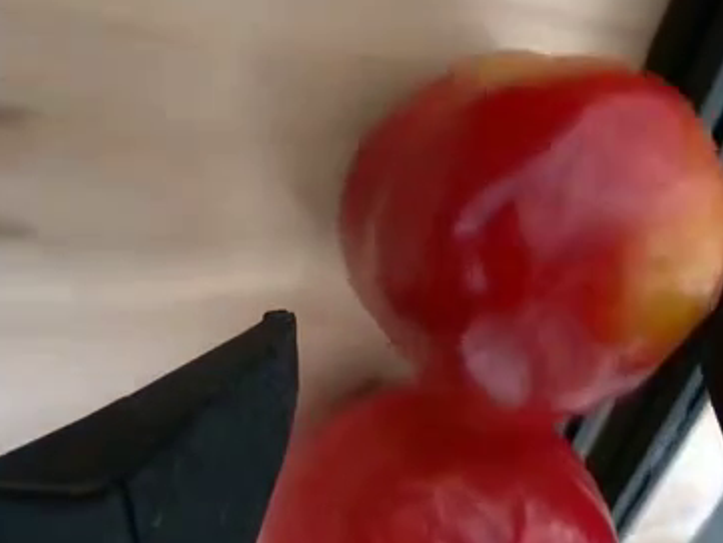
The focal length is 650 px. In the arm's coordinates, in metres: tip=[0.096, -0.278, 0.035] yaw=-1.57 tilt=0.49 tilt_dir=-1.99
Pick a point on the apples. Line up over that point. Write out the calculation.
Apples: at (545, 243)
Spot straight below the gripper: (512, 334)
Gap right in the image ≈ 0.002 m
Gap up in the image ≈ 0.021 m
Image right, in the arm's axes = (cos(yaw), sin(yaw)) = (cos(-1.57), sin(-1.57)) = (0.001, -1.000)
Image up, in the arm's axes = (-sin(yaw), cos(yaw)) = (1.000, 0.001)
Move = gap right × image right + gap up × image up = 0.002 × (0.001, -1.000) + 0.021 × (1.000, 0.001) = (0.021, -0.002) m
Goal = tip + move = (0.096, -0.278) + (0.021, -0.002) = (0.117, -0.280) m
Distance to move = √(0.021² + (-0.002)²) = 0.021 m
Lined up before the move (within 0.02 m)? 0.021 ≥ 0.02, so no
